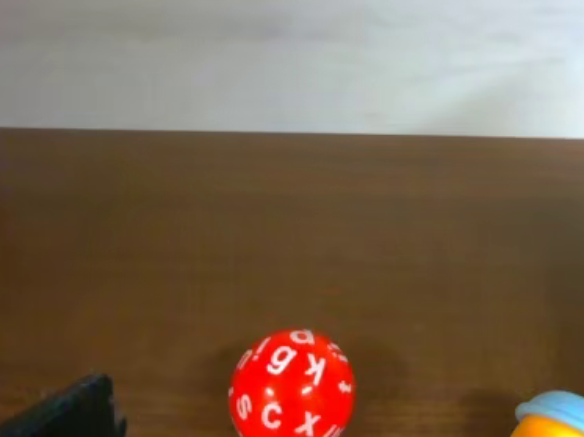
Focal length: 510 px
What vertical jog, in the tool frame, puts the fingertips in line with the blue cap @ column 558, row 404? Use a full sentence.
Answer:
The vertical component of the blue cap @ column 558, row 404's offset from the gripper axis, in the wrist image, is 11.0 cm down.
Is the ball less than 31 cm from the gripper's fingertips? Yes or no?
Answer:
Yes
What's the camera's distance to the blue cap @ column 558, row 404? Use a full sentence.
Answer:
Judging by eye, the blue cap @ column 558, row 404 is 23.6 cm from the camera.
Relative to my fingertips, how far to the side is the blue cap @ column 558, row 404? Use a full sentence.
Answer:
The horizontal offset in the image from the tool tip to the blue cap @ column 558, row 404 is 9.0 cm to the right.
